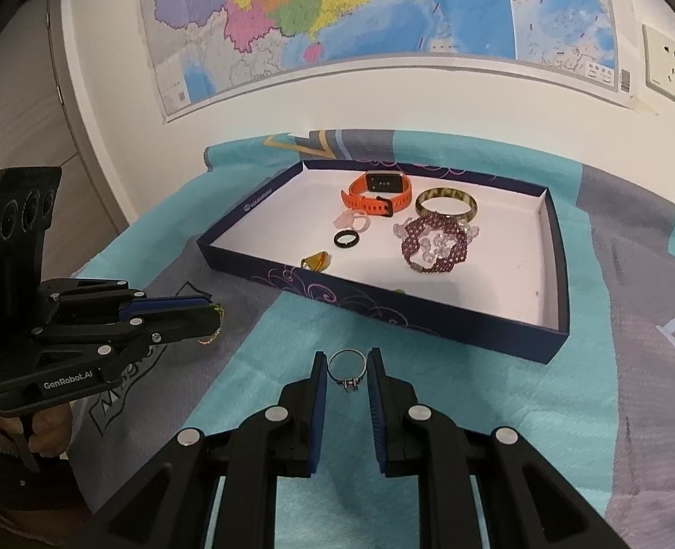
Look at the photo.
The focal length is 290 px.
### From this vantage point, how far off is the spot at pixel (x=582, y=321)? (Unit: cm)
14.3 centimetres

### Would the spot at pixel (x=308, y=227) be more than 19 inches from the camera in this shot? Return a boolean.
false

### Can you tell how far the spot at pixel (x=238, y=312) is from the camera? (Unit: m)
0.213 metres

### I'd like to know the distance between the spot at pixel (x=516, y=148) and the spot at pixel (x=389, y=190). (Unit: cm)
17.5 centimetres

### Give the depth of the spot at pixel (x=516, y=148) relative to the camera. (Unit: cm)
27.7 centimetres

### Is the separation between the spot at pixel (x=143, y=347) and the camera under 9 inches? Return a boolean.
true

